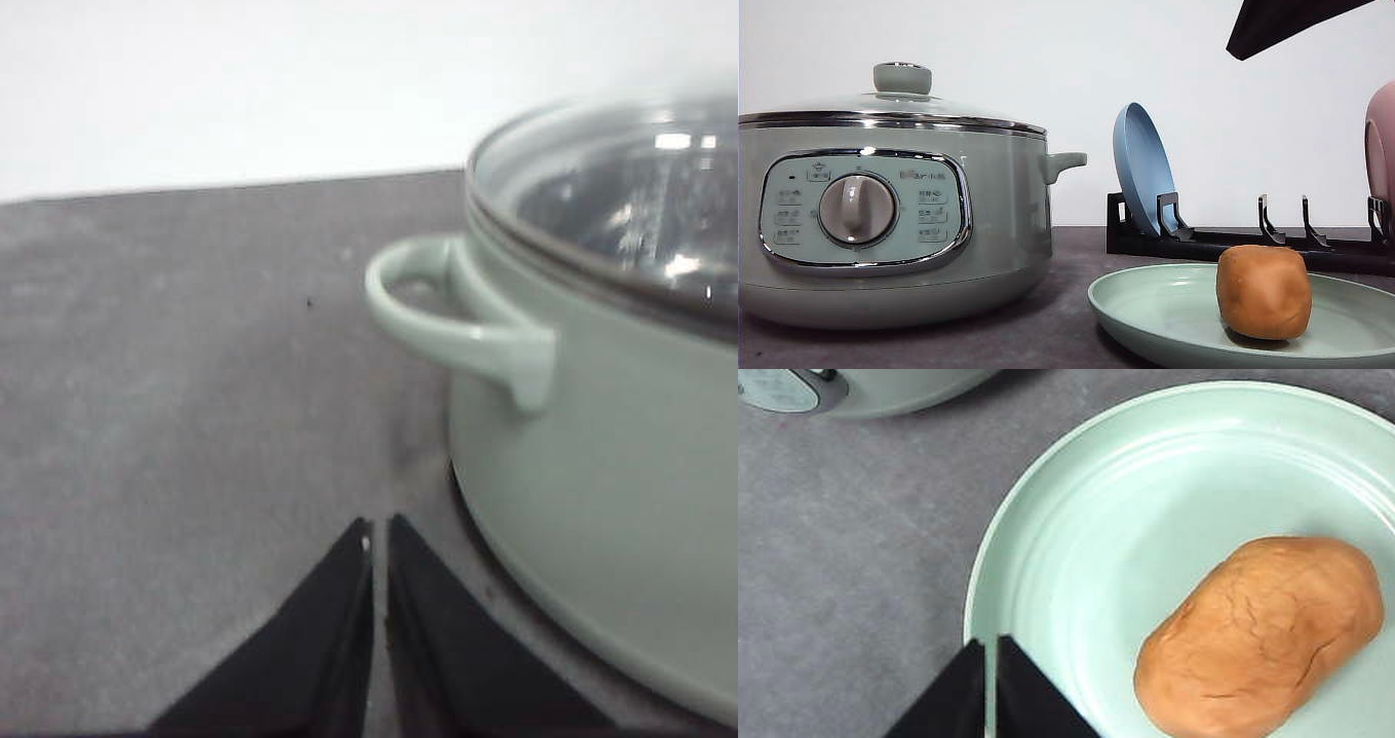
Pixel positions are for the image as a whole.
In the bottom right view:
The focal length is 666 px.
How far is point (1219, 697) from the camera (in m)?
0.21
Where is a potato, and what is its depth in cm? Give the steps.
Location: (1259, 639)
Endpoints: (1161, 729), (1352, 548)
Apparent size = √((1352 − 1161)² + (729 − 548)²) = 263 px
Real size ≈ 8.8 cm
Distance from the camera = focal length × real size / apparent size = 666 × 8.8 / 263 = 22.3 cm
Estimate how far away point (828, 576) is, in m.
0.34
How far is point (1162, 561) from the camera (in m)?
0.29
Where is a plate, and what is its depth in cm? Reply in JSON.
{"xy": [1094, 531], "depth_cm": 29.6}
